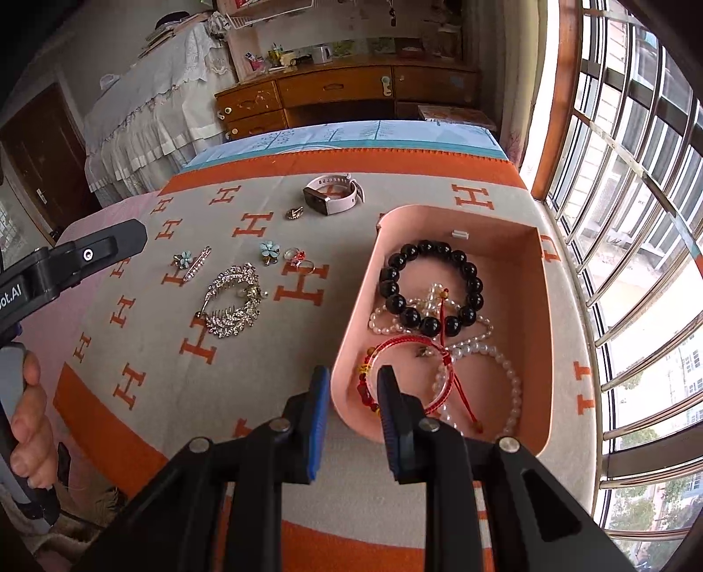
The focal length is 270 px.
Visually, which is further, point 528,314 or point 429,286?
point 429,286

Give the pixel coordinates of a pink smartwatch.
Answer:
(334, 193)

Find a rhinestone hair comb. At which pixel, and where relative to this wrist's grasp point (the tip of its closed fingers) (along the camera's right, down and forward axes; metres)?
(233, 301), offset (-0.114, -0.038, 0.109)

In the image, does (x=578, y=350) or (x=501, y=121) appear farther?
(x=501, y=121)

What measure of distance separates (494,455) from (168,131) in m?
1.652

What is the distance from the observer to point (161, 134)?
0.958 meters

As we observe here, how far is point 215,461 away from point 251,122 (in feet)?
4.572

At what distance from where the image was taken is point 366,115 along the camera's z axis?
989 millimetres

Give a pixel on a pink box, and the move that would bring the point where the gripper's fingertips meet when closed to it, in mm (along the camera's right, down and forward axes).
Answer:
[542,308], offset (128, -33, 20)

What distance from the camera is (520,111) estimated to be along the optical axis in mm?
445

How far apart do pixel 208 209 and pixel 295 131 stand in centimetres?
26.8

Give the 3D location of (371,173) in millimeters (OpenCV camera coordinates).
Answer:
(25, -170, 325)

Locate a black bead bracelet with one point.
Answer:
(433,285)

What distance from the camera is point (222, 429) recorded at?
0.568 feet

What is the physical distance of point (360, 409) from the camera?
0.542 ft

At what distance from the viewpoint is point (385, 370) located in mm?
109

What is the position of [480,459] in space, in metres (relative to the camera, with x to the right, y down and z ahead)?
(0.038, 0.046, 0.064)

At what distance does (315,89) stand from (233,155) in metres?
0.730

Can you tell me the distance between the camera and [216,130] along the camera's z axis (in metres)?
1.065

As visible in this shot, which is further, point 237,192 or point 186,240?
point 237,192

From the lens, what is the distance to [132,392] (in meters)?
0.196

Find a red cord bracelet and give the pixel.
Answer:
[408,343]
